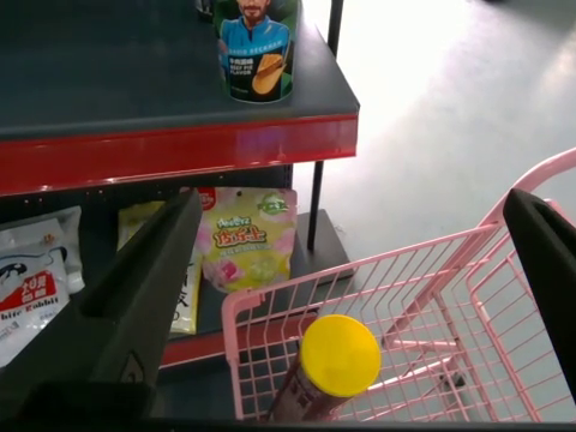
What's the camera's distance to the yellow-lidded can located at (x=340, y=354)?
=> 324 mm
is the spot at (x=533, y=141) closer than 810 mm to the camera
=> No
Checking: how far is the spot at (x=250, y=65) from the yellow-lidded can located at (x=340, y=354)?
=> 241 mm
